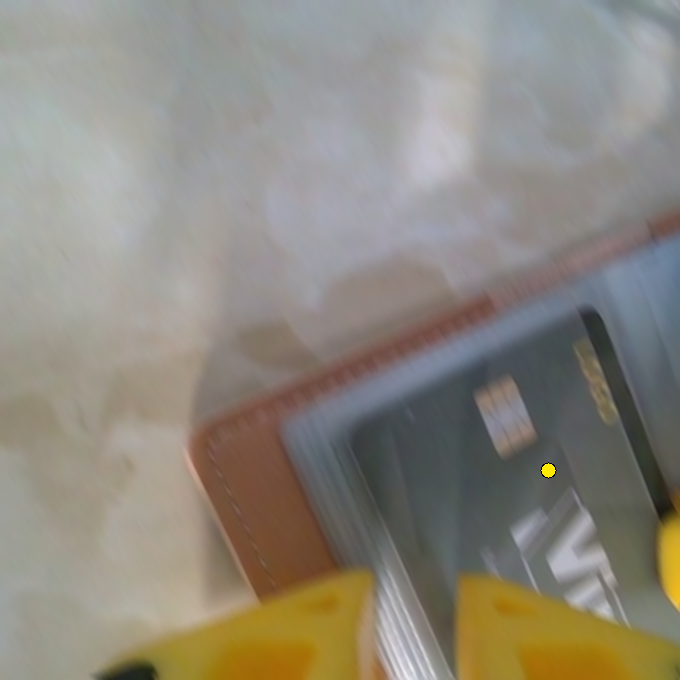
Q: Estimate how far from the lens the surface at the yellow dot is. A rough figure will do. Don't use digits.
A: eleven centimetres
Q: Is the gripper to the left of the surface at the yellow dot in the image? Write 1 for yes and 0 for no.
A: 1
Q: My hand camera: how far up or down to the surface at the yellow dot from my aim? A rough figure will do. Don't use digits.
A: up one centimetre
